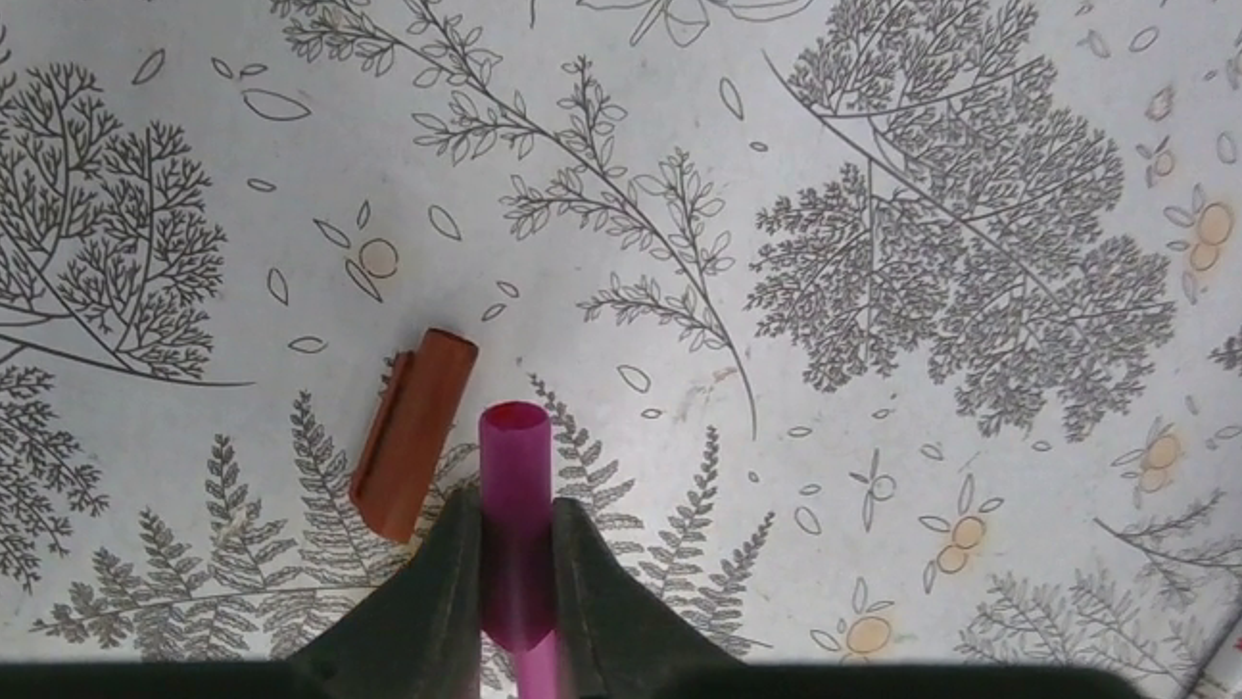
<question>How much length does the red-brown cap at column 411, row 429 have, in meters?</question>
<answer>0.042</answer>
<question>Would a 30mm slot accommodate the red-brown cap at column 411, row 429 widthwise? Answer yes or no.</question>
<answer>yes</answer>
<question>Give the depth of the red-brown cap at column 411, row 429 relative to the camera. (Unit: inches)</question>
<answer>6.2</answer>
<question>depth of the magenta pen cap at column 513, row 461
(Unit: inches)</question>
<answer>4.9</answer>
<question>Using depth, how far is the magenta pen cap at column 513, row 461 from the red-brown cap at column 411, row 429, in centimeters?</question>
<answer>4.0</answer>
